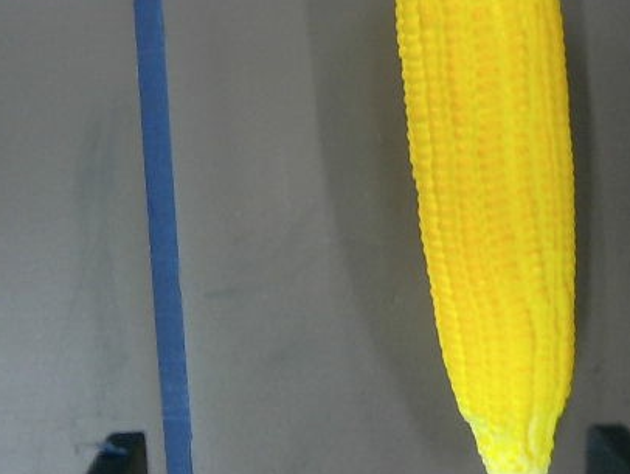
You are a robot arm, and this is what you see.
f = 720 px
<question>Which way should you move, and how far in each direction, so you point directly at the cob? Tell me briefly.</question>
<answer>Approximately 4.3 cm to the right and 4.2 cm up.</answer>
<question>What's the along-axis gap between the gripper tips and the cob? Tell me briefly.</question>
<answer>I'd say 6.2 cm.</answer>
